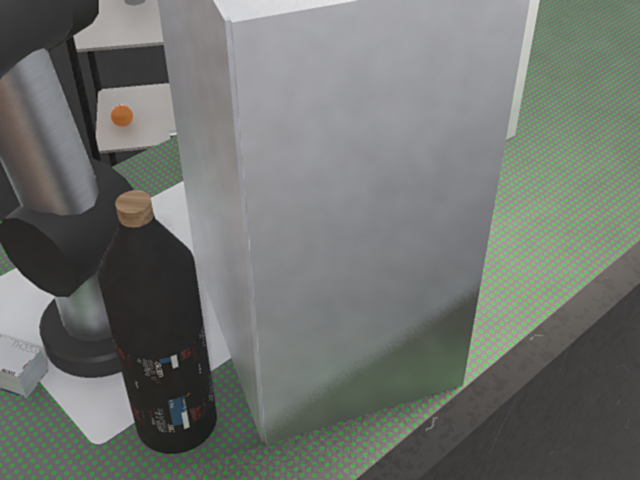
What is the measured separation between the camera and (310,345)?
0.829m

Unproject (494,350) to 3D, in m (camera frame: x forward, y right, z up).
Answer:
(1.007, 0.205, -0.130)

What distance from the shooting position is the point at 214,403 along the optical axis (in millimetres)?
917

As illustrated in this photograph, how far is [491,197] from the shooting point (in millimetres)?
781

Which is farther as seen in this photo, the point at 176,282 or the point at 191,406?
the point at 191,406

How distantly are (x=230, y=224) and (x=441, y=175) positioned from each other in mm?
192

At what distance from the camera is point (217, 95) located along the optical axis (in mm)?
676

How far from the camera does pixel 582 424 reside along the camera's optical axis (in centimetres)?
57.6

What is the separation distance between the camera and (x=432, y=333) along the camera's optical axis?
0.886m

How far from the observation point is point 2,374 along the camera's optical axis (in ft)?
3.090

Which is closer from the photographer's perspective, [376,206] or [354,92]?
[354,92]

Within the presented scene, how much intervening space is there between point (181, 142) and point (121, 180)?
0.098 metres

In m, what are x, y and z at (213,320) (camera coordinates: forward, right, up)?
(1.044, -0.130, -0.098)

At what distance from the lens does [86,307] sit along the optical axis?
3.073 ft

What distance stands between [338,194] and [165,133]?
171.2 centimetres

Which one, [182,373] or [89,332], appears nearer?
[182,373]

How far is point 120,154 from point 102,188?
1976mm
